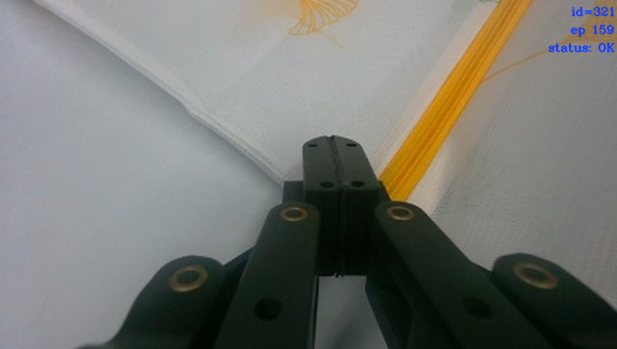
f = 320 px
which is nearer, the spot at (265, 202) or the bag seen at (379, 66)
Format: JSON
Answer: {"answer": "spot at (265, 202)"}
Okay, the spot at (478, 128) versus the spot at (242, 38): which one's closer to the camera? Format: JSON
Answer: {"answer": "spot at (478, 128)"}
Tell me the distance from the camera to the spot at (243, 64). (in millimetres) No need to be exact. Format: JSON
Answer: {"answer_mm": 139}
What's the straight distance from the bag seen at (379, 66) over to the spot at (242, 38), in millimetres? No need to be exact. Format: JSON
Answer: {"answer_mm": 64}
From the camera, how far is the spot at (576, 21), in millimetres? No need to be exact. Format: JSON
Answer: {"answer_mm": 144}
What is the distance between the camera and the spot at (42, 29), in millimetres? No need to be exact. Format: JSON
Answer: {"answer_mm": 161}
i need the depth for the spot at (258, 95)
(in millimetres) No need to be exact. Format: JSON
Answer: {"answer_mm": 132}
